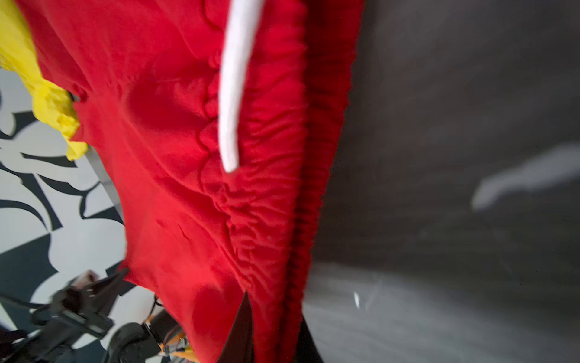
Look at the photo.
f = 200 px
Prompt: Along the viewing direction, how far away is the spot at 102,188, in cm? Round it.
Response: It's 67 centimetres away.

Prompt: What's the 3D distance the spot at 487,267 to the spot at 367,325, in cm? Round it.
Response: I'd say 7 centimetres.

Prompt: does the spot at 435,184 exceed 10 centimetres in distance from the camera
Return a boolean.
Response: false

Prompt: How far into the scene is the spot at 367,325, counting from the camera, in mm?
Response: Roughly 113 millimetres.

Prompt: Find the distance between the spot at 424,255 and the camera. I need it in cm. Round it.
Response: About 8 centimetres from the camera.

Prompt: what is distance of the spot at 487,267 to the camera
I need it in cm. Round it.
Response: Roughly 6 centimetres.

